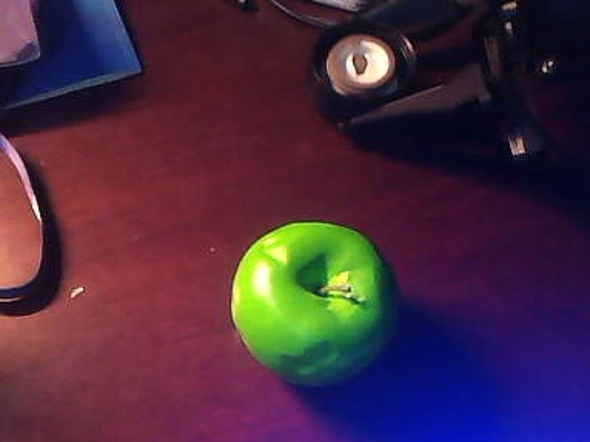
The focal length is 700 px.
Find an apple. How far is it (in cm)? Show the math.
Position in the image: (313, 284)
Edge pixels: (231, 303), (396, 303)
Apparent size = 396 - 231 = 165 px
Real size ~ 7.7 cm
Distance from the camera = focal length * real size / apparent size = 700 * 7.7 / 165 = 32.7 cm
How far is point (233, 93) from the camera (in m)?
0.468
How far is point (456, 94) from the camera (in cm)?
37.6
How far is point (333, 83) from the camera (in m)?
0.419
